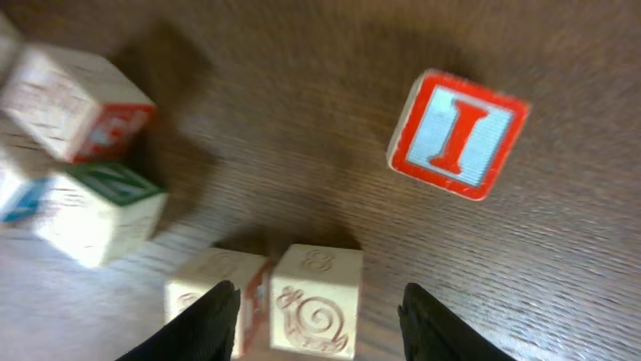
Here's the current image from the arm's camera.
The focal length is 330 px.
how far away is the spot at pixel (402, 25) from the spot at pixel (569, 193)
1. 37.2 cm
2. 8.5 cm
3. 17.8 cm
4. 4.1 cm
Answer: 2
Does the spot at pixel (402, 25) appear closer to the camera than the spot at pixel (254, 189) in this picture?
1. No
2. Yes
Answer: 2
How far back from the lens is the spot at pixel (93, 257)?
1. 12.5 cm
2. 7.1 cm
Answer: 1
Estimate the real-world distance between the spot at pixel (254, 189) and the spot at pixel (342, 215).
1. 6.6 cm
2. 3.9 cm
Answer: 2
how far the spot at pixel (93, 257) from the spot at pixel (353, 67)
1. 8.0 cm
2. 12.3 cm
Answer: 2
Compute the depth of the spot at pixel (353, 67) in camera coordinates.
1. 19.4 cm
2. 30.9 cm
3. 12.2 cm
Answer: 3
